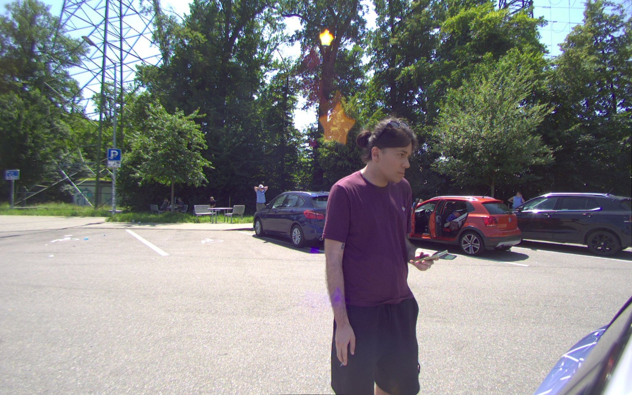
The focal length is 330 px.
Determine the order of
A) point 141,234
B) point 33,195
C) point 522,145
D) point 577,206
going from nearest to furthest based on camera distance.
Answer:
1. point 577,206
2. point 141,234
3. point 522,145
4. point 33,195

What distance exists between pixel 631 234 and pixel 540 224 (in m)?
1.91

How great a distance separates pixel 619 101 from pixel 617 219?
802 inches

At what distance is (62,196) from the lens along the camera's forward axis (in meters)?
46.5

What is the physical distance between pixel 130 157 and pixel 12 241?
21.9 m

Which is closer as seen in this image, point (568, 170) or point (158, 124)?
point (158, 124)

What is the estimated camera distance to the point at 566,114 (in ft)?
73.9

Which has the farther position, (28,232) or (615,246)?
(28,232)

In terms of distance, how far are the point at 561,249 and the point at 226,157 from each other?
22091 millimetres

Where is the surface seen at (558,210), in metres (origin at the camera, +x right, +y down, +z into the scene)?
(6.93, 0.46, 9.19)

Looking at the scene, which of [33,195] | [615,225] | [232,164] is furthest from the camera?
[33,195]

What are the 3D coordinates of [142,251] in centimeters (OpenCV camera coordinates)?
(-433, 142, 834)

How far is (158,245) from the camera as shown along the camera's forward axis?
930 centimetres

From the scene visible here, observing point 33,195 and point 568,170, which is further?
point 33,195

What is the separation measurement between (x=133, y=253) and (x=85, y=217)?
1420 centimetres

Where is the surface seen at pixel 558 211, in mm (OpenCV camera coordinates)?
(6900, 484, 9132)

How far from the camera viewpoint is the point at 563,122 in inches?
805

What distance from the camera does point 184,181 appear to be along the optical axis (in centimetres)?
1840

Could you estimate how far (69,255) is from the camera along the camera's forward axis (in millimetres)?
7772

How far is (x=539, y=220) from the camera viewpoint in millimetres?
9515

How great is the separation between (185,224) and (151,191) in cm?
1704

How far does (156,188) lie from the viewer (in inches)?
1183

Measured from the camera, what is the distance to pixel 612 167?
20.6 metres
